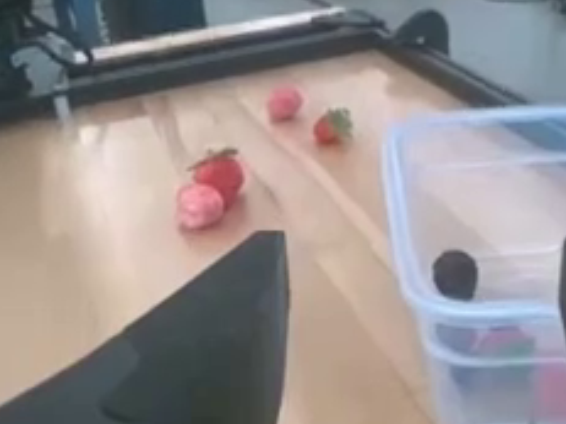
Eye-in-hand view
- What's the distance from my viewpoint to the spot at pixel column 466, row 219?
- 42.4 cm
- Give the depth of the spot at pixel column 106, row 175 relative to the camera.
- 59.3 cm
- Estimate how far the spot at pixel column 106, row 175 lies from the spot at pixel column 466, row 219 in the physical scene.
- 28.5 cm
